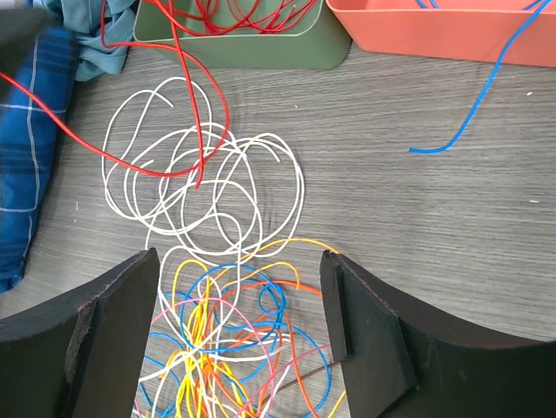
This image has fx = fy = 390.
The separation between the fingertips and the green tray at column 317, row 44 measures seven inches.
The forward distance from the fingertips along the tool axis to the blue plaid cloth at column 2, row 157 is ten inches.
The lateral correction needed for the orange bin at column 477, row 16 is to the right.
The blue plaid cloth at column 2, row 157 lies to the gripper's left.
